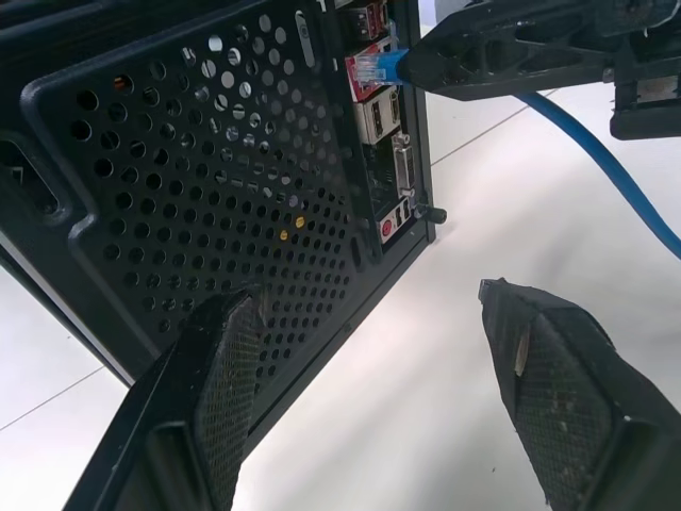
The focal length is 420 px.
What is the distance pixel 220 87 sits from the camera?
0.129m

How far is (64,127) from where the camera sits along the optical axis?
0.099 m

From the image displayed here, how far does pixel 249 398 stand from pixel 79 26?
9.5 cm

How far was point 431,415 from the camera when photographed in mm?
189

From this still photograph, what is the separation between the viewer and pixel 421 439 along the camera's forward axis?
0.594ft

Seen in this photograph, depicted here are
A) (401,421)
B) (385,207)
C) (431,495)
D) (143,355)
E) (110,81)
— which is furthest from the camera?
(385,207)

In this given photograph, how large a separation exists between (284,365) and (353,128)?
0.111m

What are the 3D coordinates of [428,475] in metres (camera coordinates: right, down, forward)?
(0.035, 0.088, 0.169)

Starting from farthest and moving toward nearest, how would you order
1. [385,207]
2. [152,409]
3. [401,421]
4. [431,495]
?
[385,207] → [401,421] → [431,495] → [152,409]

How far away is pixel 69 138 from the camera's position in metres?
0.101

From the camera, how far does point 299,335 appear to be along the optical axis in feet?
0.641

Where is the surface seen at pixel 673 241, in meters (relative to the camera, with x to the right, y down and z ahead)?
(0.122, -0.006, 0.152)

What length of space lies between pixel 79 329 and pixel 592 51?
157mm

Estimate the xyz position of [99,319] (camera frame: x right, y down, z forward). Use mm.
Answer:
(-69, 18, 119)

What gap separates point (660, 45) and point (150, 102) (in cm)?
13.1

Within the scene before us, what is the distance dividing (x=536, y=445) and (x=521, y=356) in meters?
0.016

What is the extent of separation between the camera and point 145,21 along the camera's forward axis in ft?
0.350

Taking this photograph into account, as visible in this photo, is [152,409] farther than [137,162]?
No

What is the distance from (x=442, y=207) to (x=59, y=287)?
0.828 feet

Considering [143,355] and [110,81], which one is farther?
[143,355]

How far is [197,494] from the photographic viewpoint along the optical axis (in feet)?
0.209

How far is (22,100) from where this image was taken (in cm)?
9.2
